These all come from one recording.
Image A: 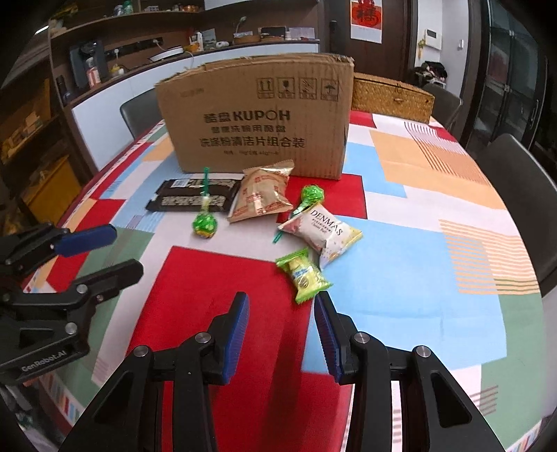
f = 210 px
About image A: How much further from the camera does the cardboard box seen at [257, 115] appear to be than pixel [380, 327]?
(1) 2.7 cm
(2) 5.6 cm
2

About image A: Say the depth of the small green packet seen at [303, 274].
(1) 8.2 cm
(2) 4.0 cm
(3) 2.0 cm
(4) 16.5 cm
4

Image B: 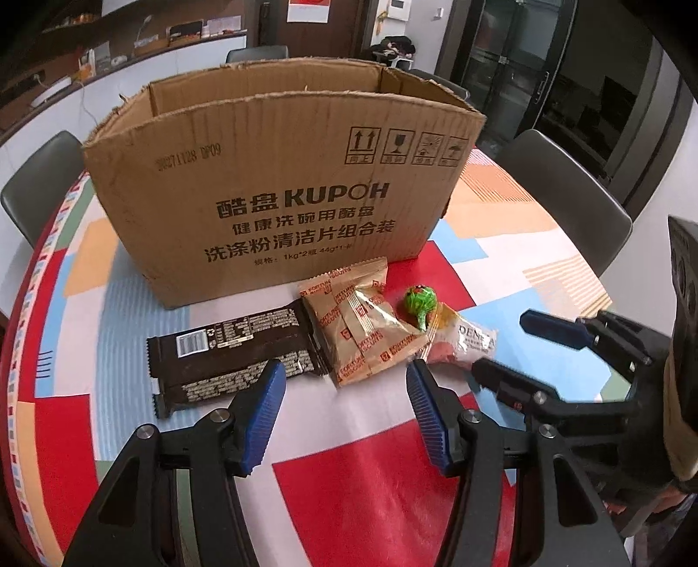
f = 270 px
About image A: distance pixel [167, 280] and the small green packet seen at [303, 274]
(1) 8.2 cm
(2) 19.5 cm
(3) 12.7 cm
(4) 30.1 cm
3

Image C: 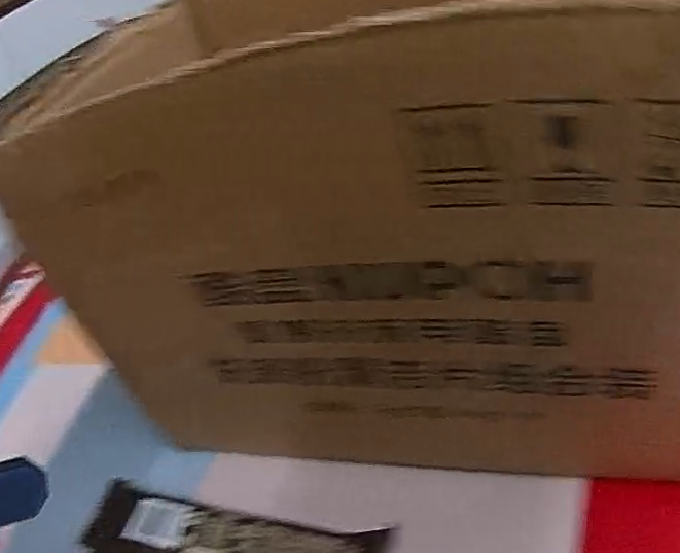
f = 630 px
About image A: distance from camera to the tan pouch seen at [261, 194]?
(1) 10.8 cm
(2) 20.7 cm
2

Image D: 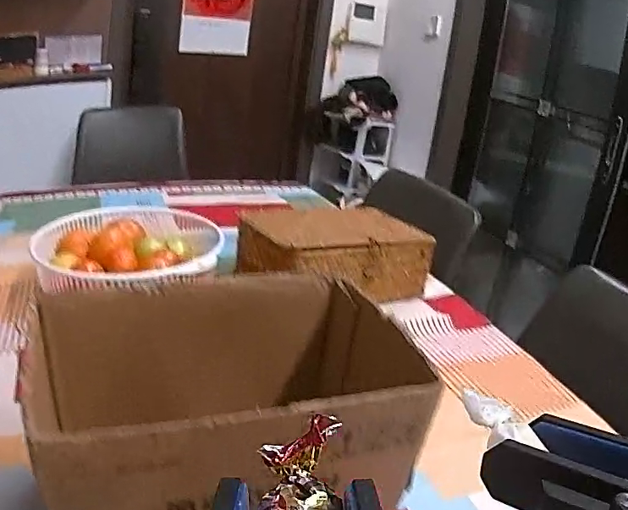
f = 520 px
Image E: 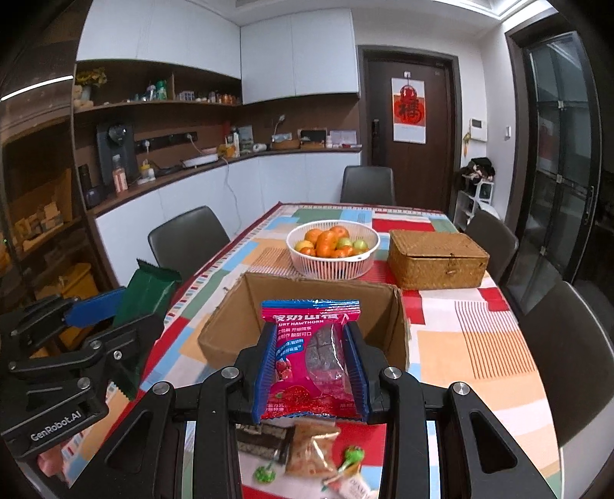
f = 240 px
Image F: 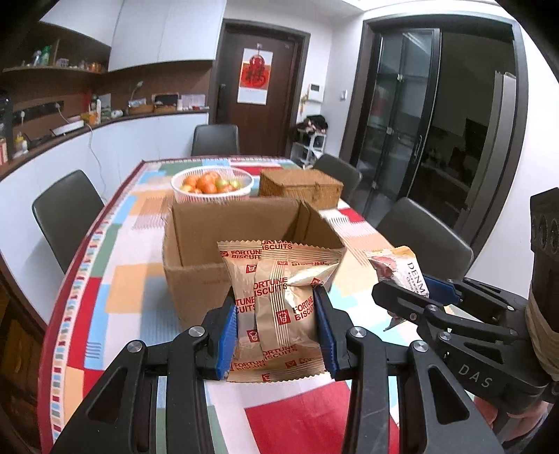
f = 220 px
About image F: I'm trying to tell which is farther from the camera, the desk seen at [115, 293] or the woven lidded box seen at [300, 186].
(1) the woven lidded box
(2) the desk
1

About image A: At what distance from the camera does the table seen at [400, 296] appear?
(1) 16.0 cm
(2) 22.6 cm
1

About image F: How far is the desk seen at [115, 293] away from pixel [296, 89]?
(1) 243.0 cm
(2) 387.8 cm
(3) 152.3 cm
1

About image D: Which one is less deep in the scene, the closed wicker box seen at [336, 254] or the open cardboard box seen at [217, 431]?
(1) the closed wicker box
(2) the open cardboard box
2

